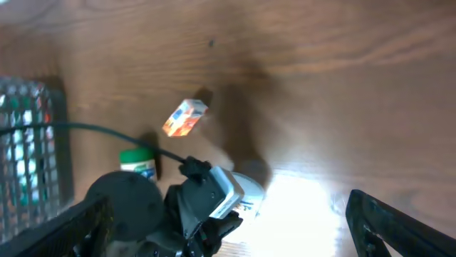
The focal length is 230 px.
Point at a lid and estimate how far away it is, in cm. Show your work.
Location: (140, 154)
Edges: (120, 157), (152, 153)
Span in pixels = √((152 − 120)² + (157 − 153)²) = 32 px
True span ≈ 6.3 cm
Distance = focal length × true span ÷ span in pixels = 230 × 6.3 ÷ 32 = 45.3 cm
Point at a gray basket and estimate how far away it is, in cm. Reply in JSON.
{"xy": [37, 192], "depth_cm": 53.6}
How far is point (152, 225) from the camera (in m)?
0.175
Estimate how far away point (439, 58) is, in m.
0.299
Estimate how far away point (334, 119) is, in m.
0.355
